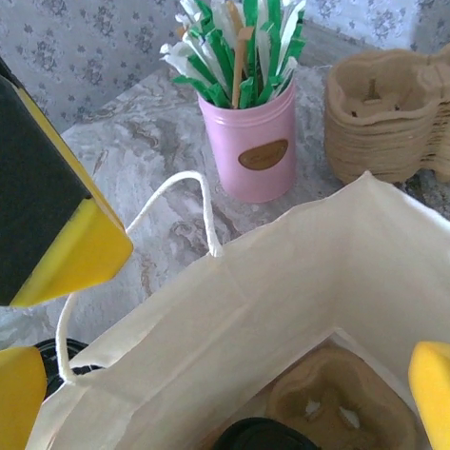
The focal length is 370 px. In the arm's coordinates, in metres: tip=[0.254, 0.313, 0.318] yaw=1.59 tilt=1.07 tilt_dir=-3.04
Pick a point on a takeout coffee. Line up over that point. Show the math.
Takeout coffee: at (253, 437)
Where the gripper would land: (275, 439)
Gap right in the picture ≈ -0.014 m
Gap up in the picture ≈ 0.001 m
Picture right, in the arm's axes = (cos(yaw), sin(yaw)) = (cos(1.59), sin(1.59)) = (-0.019, 1.000)
Picture up, in the arm's axes = (-sin(yaw), cos(yaw)) = (-1.000, -0.019)
Move = gap right × picture right + gap up × picture up = -0.014 × (-0.019, 1.000) + 0.001 × (-1.000, -0.019) = (-0.001, -0.014) m
New position = tip + move = (0.254, 0.313) + (-0.001, -0.014) = (0.253, 0.299) m
Length of the move = √((-0.001)² + (-0.014)²) = 0.014 m
Already lined up (within 0.02 m)? 0.014 < 0.02, so yes
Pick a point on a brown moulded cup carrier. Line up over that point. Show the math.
Brown moulded cup carrier: at (342, 407)
Where the gripper would land: (275, 439)
Gap right in the picture ≈ 0.056 m
Gap up in the picture ≈ 0.030 m
Picture right, in the arm's axes = (cos(yaw), sin(yaw)) = (cos(1.59), sin(1.59)) = (-0.019, 1.000)
Picture up, in the arm's axes = (-sin(yaw), cos(yaw)) = (-1.000, -0.019)
Move = gap right × picture right + gap up × picture up = 0.056 × (-0.019, 1.000) + 0.030 × (-1.000, -0.019) = (-0.031, 0.055) m
New position = tip + move = (0.254, 0.313) + (-0.031, 0.055) = (0.223, 0.368) m
Length of the move = √((-0.031)² + 0.055²) = 0.063 m
Already lined up (within 0.02 m)? 0.063 ≥ 0.02, so no
